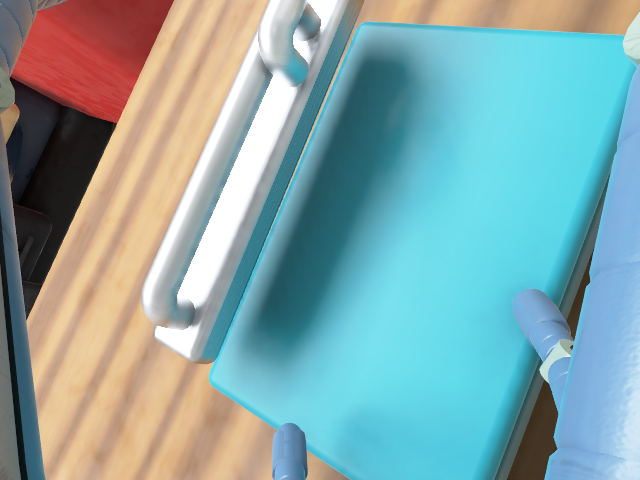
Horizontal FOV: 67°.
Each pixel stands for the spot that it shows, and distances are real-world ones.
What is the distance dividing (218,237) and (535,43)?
0.601 feet

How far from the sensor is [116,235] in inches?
18.49

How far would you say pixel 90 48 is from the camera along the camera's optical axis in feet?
2.46

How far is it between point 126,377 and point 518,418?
32.3cm

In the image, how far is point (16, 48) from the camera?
80 millimetres

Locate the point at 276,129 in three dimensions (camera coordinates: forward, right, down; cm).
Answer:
(24.3, -2.2, -5.6)

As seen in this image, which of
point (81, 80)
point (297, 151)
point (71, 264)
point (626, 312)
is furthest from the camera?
point (81, 80)

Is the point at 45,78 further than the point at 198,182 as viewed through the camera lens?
Yes

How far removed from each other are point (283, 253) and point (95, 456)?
274mm

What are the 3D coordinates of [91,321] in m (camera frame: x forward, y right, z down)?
(0.454, -0.214, 0.076)

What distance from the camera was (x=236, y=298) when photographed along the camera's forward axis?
0.24 metres

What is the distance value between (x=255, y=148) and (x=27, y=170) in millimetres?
1519

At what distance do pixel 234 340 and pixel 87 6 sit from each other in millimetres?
620

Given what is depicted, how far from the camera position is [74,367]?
448 mm

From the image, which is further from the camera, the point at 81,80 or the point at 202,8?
the point at 81,80

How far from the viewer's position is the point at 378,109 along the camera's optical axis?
27.1 centimetres

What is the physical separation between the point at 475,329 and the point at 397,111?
0.12 meters

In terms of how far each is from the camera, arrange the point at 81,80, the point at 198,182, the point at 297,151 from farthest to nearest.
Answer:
the point at 81,80 → the point at 297,151 → the point at 198,182

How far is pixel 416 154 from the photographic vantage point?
0.25 metres

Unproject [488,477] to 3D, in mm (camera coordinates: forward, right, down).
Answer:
(200, 70, 98)

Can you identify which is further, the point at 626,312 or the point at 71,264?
the point at 71,264

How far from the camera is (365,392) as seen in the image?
0.23 meters

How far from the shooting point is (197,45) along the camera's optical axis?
0.49 metres
